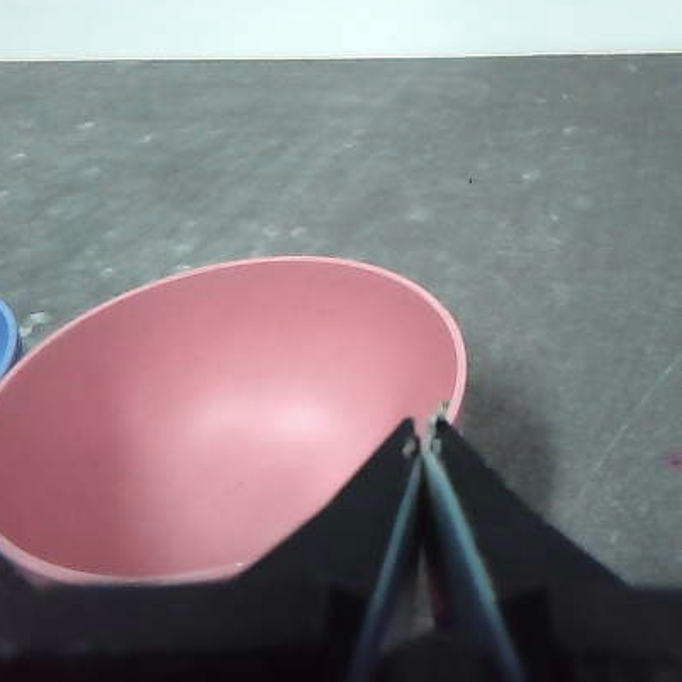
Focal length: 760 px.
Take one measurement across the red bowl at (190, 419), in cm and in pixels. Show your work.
True span ≈ 14.2 cm
Edge pixels: (6, 554), (394, 275)
Span in pixels = √((394 - 6)² + (554 - 275)²) = 478 px
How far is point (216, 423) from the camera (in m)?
0.290
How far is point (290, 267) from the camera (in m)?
0.290
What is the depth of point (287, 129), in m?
0.628
